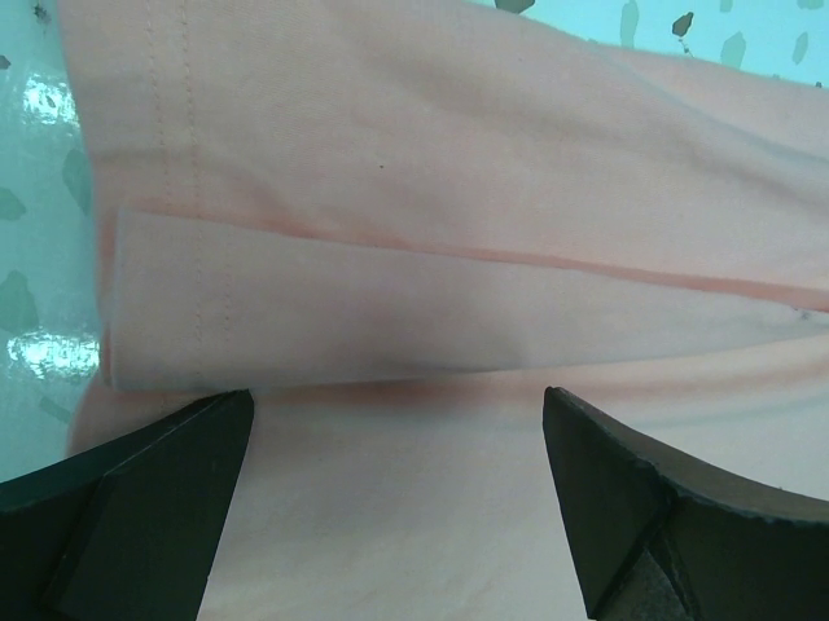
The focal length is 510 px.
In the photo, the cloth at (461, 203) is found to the right of the gripper.
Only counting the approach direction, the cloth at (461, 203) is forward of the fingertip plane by 2.1 inches.
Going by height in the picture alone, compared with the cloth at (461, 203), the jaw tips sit lower.
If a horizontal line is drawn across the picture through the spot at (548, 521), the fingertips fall above it.
